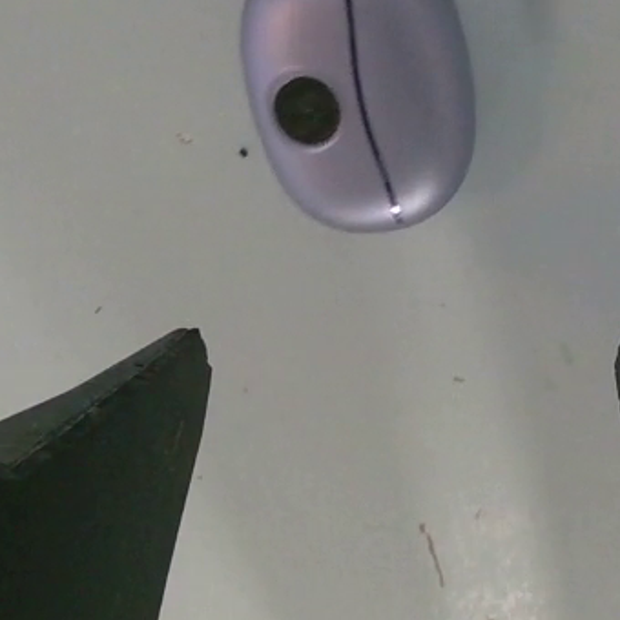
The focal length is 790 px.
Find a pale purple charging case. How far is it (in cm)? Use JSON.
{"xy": [358, 66], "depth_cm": 15.6}
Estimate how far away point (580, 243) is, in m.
0.192
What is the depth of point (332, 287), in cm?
20.7
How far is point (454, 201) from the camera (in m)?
0.192
